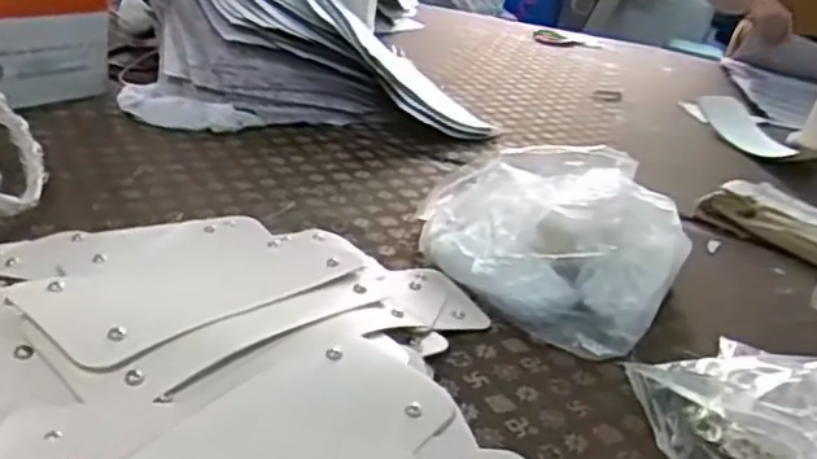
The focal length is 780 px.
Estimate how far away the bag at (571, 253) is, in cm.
87.9
